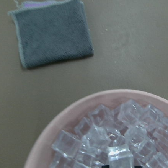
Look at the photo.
Operator: Looking at the cloth at <52, 29>, how wide is it? Reply in plain English.
Robot: Maybe 12.7 cm.
